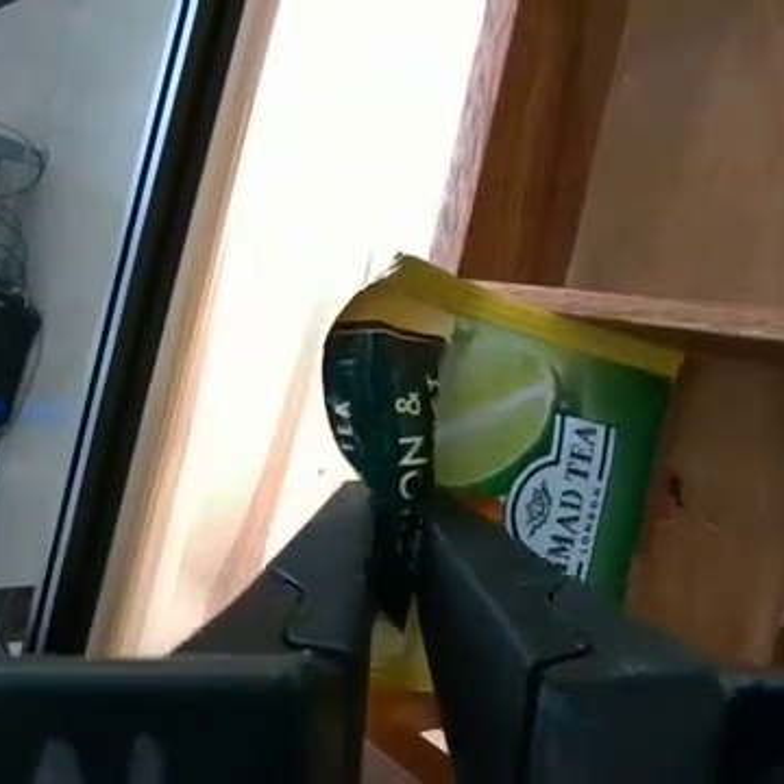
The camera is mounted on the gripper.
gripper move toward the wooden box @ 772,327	right 4.8 cm, up 3.2 cm and back 0.5 cm
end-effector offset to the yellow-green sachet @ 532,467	right 2.0 cm, up 0.7 cm and forward 0.4 cm
